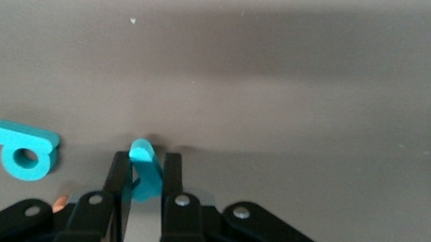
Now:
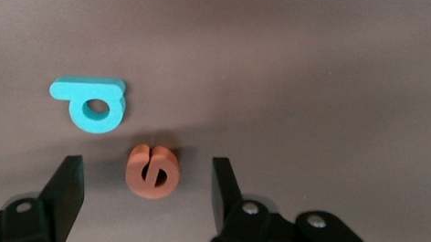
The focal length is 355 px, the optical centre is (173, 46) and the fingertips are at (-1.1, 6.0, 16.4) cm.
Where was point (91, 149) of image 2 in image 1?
[17, 192]
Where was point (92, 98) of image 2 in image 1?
[24, 147]
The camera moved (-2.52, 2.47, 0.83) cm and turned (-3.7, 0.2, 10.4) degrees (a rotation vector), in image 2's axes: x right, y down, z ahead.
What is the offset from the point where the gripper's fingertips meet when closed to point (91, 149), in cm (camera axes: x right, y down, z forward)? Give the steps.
In image 1: (17, 192)
Lens distortion: small
Without the rotation = (17, 192) rotated by (3.7, -0.2, -10.4) degrees = (46, 191)
Shift in x = 46 - 91 = -45 px
Pixels from centre = 46 - 173 = -127 px
Depth = (focal length * move right - pixels from centre * move ahead) / shift = (355 * (-2.52) - (-127) * 0.83) / (-45) = (-894.6 - (-105.41)) / (-45) = -789.19 / (-45) = 17.5 cm
Right of the camera = (x - centre x) * depth / focal length = (91 - 173) * 17.5 / 355 = -4.0 cm
Down from the camera = (y - centre y) * depth / focal length = (149 - 46) * 17.5 / 355 = 5.1 cm
Offset = (right, down, depth) - fingertips = (-4.0, 5.1, 17.5) - (-1.1, 6.0, 16.4) = (-2.9, -0.9, 1.1) cm
Between the fingers? maybe
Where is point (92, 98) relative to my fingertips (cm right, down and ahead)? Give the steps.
In image 1: (24, 147)
Lens distortion: small
Without the rotation = (24, 147) rotated by (3.7, -0.2, -10.4) degrees = (44, 148)
Shift in y = 148 - 98 = 50 px
Pixels from centre = 148 - 46 = 102 px
Depth = (focal length * move down - pixels from centre * move ahead) / shift = (355 * 2.47 - 102 * 0.83) / 50 = (876.85 - 84.66) / 50 = 792.19 / 50 = 15.8 cm
Right of the camera = (x - centre x) * depth / focal length = (92 - 173) * 15.8 / 355 = -3.6 cm
Down from the camera = (y - centre y) * depth / focal length = (98 - 46) * 15.8 / 355 = 2.3 cm
Offset = (right, down, depth) - fingertips = (-3.6, 2.3, 15.8) - (-1.1, 6.0, 16.4) = (-2.5, -3.7, -0.6) cm
Between the fingers? no
